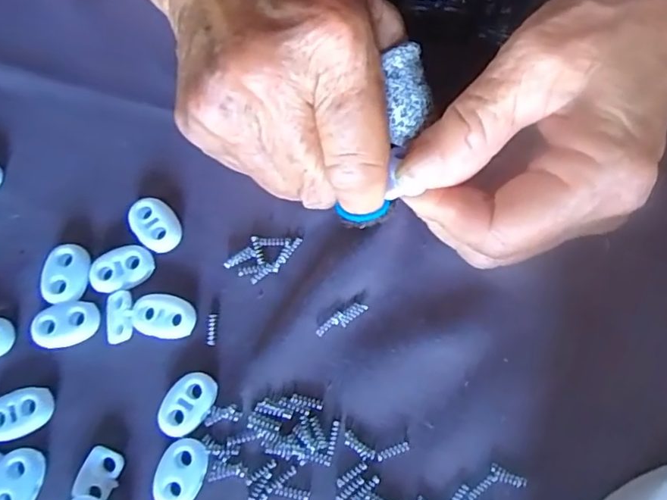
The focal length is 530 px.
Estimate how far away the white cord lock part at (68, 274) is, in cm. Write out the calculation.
Endpoints: (65, 244), (65, 301)
Physical span ~ 2.1 cm
Span in the image = 301 - 244 = 57 px
Distance = focal length * physical span / span in the image = 530 * 2.1 / 57 = 19.5 cm
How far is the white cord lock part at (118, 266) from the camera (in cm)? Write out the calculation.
Endpoints: (89, 278), (154, 259)
Physical span ~ 2.5 cm
Span in the image = sqrt((154 - 89)**2 + (278 - 259)**2) = 68 px
Distance = focal length * physical span / span in the image = 530 * 2.5 / 68 = 19.5 cm
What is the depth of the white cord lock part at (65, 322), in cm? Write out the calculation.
Endpoints: (30, 333), (100, 315)
Physical span ~ 2.6 cm
Span in the image = sqrt((100 - 30)**2 + (333 - 315)**2) = 72 px
Distance = focal length * physical span / span in the image = 530 * 2.6 / 72 = 19.1 cm
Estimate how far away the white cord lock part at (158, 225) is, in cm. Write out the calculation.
Endpoints: (155, 198), (155, 252)
Physical span ~ 2.1 cm
Span in the image = 252 - 198 = 54 px
Distance = focal length * physical span / span in the image = 530 * 2.1 / 54 = 20.6 cm
